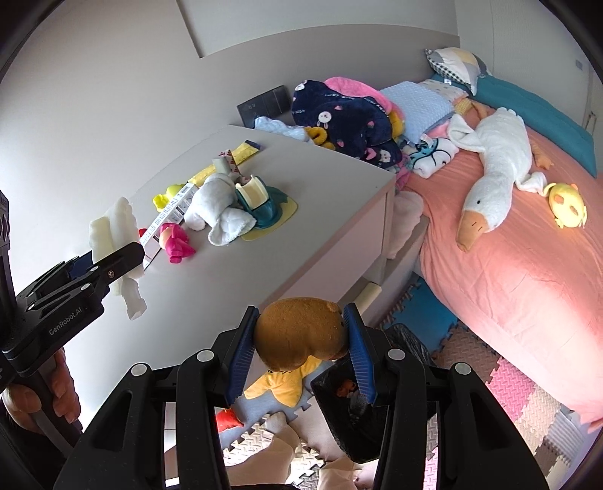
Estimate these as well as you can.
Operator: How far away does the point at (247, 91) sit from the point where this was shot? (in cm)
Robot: 52.6 centimetres
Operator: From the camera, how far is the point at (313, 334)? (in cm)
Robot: 10.0 centimetres
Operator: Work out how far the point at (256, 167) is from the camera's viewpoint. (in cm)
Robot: 36.6 centimetres
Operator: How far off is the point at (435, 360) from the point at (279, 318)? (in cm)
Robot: 92.2 centimetres
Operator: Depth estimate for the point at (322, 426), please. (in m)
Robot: 0.703 metres
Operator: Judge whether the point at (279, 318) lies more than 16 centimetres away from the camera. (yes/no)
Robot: no
